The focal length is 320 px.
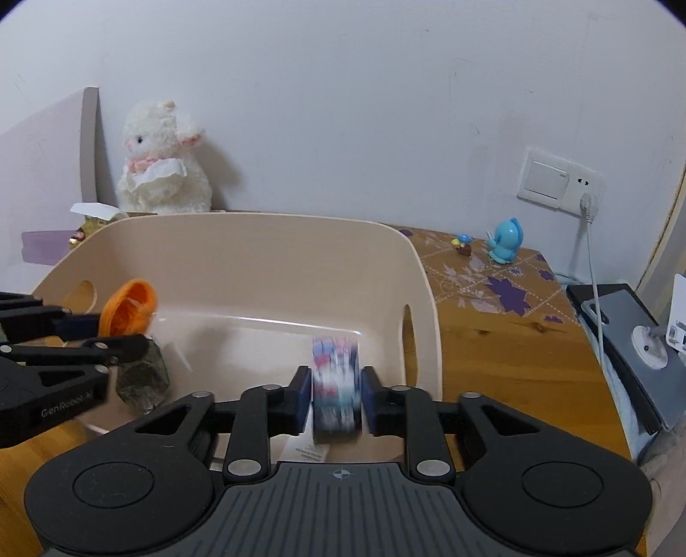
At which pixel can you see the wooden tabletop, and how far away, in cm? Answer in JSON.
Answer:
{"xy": [515, 343], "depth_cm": 32.2}

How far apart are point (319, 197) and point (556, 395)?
1.480 feet

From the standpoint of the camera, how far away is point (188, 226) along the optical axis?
10.55 inches

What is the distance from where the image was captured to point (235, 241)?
275 millimetres

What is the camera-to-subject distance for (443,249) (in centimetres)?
47.0

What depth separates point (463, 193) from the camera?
473 millimetres

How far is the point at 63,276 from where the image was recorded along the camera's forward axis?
0.206m

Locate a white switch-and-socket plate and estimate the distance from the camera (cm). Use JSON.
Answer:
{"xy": [558, 184], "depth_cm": 41.8}

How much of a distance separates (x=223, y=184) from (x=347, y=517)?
0.576 meters

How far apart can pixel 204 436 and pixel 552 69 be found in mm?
576

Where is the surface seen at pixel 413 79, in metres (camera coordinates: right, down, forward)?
(0.108, -0.319, 0.372)

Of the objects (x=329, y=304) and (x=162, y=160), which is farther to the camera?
(x=162, y=160)

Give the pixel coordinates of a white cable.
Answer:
(594, 274)

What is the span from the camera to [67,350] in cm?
11.8

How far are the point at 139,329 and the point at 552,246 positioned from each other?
0.628 meters

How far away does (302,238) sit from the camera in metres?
0.271

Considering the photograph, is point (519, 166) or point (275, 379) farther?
point (519, 166)

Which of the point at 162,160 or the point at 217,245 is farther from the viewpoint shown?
the point at 162,160

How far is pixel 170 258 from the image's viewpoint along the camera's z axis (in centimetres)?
28.7

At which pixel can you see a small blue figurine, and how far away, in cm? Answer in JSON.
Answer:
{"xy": [506, 241], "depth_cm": 42.6}

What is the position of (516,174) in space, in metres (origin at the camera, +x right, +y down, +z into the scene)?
(0.286, -0.205, 0.432)

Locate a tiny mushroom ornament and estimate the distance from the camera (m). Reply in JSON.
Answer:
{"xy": [463, 245], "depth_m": 0.458}
